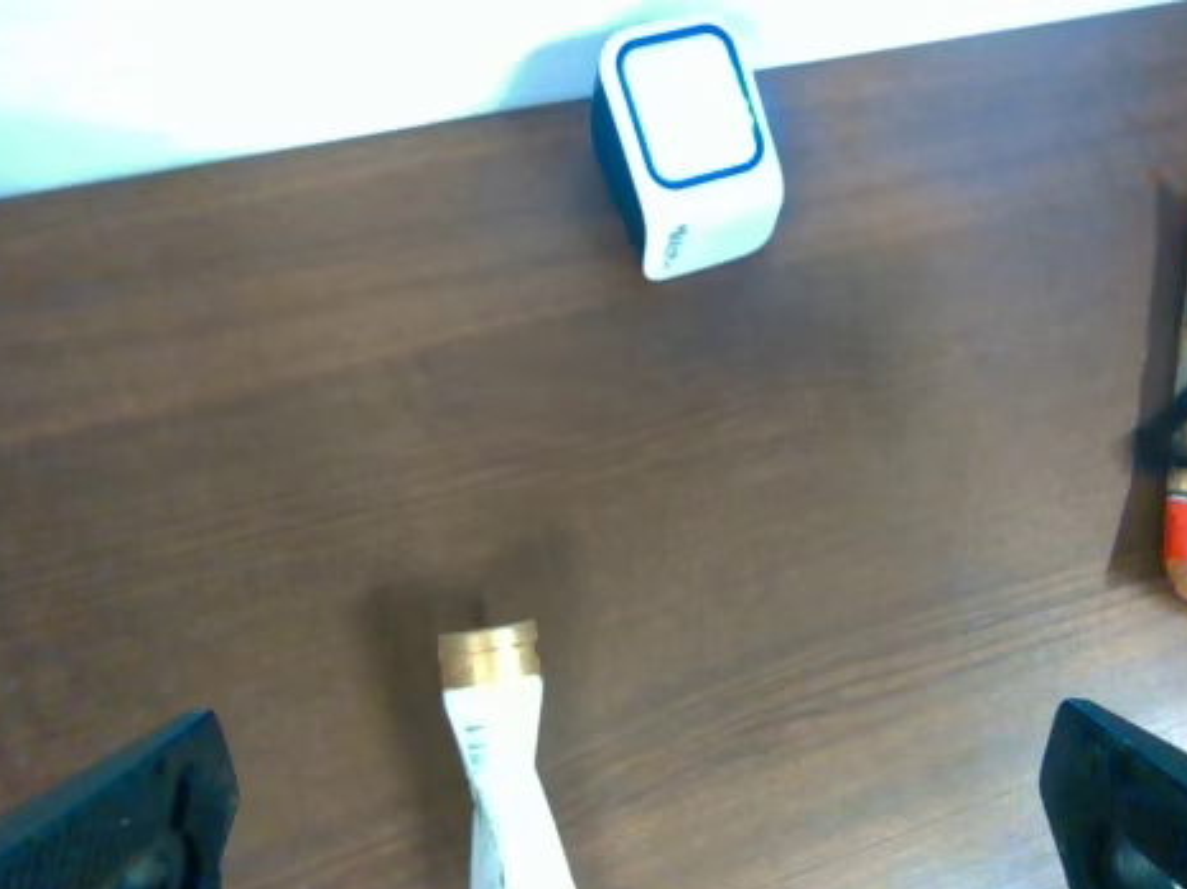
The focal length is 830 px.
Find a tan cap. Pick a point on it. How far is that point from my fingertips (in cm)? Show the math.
Where the fingertips would meet: at (637, 753), depth ~ 9.5 cm
Tan cap: at (485, 658), depth ~ 38.6 cm
Forward = object depth - fingertip depth = 38.6 - 9.5 = 29.1 cm
Right of the fingertips ~ -7.4 cm
Down from the fingertips ~ 5.9 cm
Distance = sqrt(forward**2 + right**2 + down**2) = sqrt(29.1**2 + (-7.4)**2 + 5.9**2) = 30.6 cm
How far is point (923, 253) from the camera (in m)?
0.558
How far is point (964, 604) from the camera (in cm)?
48.9
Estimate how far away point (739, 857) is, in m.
0.430
